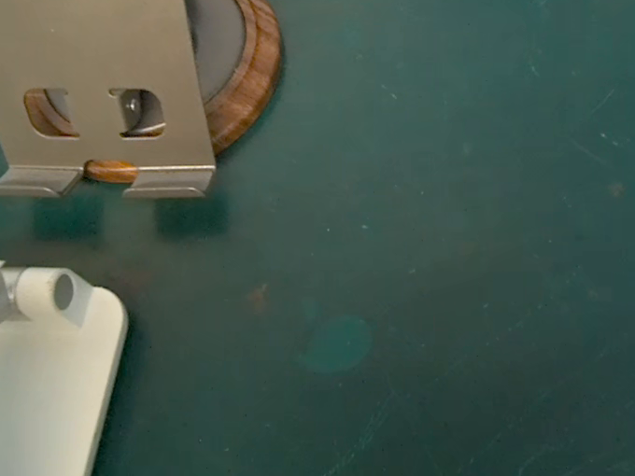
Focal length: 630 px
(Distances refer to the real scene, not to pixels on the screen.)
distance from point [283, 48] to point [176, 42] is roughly 6 cm
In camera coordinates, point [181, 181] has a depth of 20 cm.
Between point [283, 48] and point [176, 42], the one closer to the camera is point [176, 42].
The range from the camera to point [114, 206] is 22 cm.
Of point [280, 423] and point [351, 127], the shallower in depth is point [280, 423].
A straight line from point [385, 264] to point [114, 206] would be 9 cm long.
